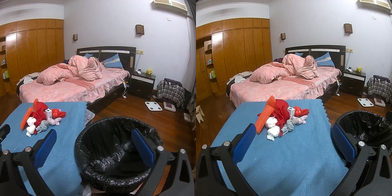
The distance between the lens and the surface at (25,67) is 227cm.
The z-distance from the camera to the surface at (112,63) is 197cm.
The surface at (56,39) is more remote from the camera than the black-lined trash bin at (117,151) by 241cm.
The depth of the surface at (93,41) is 240cm.
